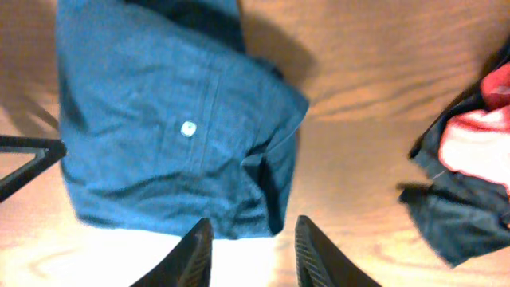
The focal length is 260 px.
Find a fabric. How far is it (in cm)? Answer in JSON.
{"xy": [183, 112], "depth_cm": 27.1}
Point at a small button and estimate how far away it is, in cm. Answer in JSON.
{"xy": [188, 128], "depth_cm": 28.0}
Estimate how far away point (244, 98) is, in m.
0.262
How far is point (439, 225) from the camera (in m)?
0.351
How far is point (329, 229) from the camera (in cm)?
36.3
